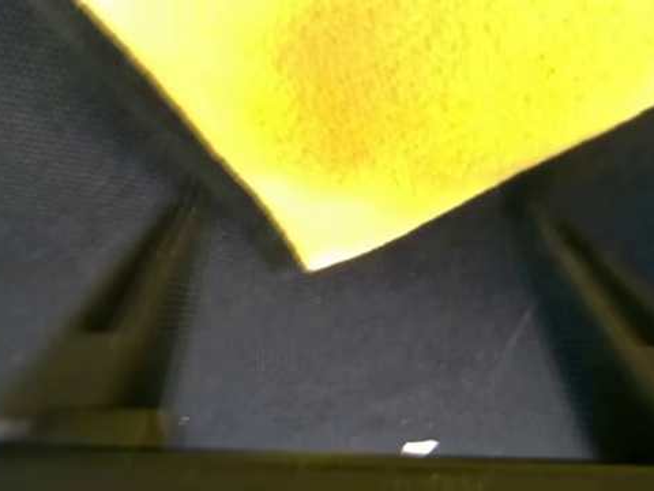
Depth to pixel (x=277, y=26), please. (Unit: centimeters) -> 9.2 cm
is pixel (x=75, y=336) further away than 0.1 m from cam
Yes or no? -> No
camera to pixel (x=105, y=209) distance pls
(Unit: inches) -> 4.9 in
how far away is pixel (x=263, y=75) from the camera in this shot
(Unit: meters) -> 0.097 m
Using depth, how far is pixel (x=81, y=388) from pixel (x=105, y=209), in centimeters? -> 7.0 cm
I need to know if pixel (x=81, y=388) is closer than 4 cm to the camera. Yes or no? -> No
